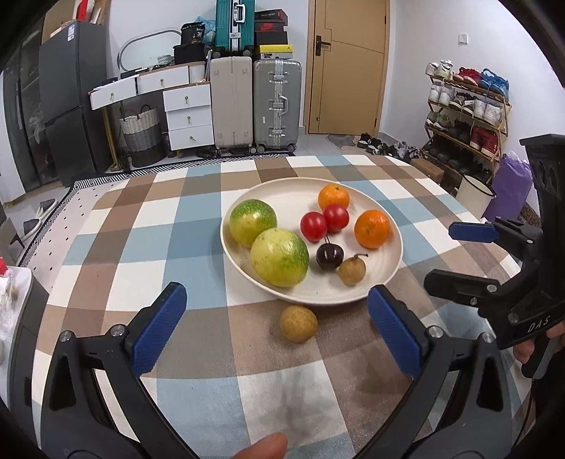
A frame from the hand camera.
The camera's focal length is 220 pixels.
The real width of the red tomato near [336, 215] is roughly 32 mm.
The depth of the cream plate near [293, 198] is 345 mm.
